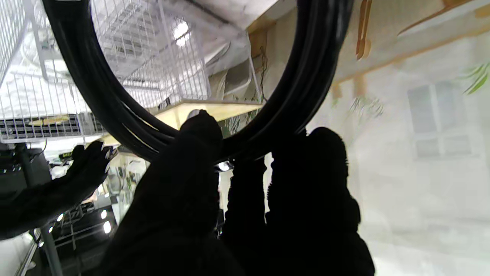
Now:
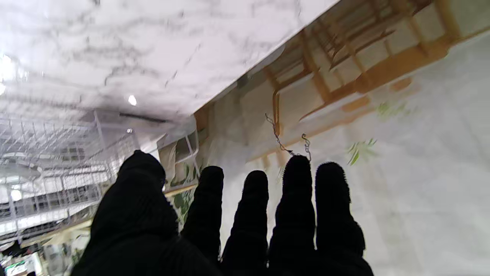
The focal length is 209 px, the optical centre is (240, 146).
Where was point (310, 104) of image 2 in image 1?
[420, 9]
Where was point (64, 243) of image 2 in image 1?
[120, 167]
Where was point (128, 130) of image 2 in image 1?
[189, 25]
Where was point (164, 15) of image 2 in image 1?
out of view
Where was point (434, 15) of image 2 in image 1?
out of view
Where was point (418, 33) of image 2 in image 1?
out of view
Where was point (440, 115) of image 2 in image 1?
out of view
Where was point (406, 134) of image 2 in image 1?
out of view
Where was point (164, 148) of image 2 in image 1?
[213, 77]
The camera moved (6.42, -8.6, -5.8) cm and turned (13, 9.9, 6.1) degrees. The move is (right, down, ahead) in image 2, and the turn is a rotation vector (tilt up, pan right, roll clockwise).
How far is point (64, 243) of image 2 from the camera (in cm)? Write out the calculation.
Same point in image 1: (120, 167)
Lens distortion: small
Corrected for the turn = (120, 167) rotated by (-13, -9.9, -6.1) degrees = (62, 241)
Disparity in x = 62 − 64 = -2 px, too small to triangulate
Depth ≈ 222.0 cm
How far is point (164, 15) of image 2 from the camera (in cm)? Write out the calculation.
Same point in image 1: out of view, so can't triangulate
Depth ≈ 23.8 cm
